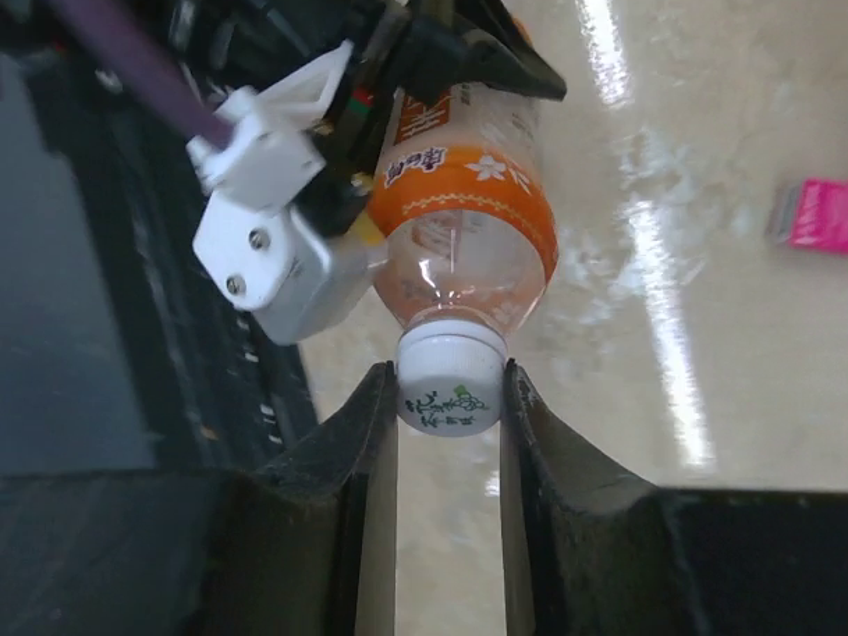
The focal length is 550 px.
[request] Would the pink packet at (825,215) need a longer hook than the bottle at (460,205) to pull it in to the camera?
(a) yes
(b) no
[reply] a
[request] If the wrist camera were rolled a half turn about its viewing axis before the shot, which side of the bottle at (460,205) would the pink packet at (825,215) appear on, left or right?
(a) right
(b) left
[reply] b
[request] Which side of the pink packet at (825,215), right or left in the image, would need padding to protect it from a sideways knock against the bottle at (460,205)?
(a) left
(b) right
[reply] a
